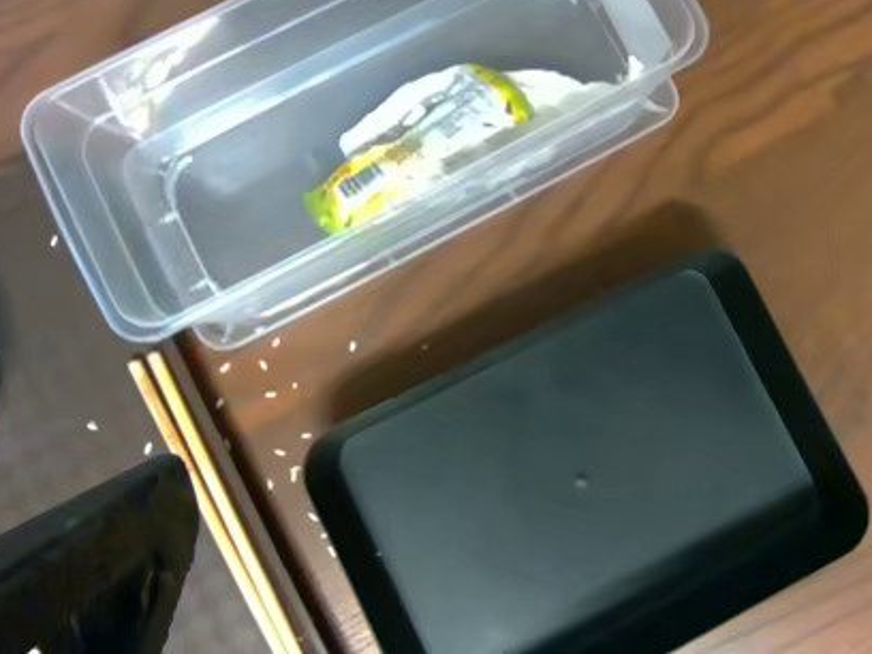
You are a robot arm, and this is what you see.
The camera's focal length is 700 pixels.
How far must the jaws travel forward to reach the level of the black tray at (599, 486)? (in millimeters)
Around 245 millimeters
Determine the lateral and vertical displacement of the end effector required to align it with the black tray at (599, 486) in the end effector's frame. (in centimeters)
Right by 4.0 centimeters and down by 21.6 centimeters
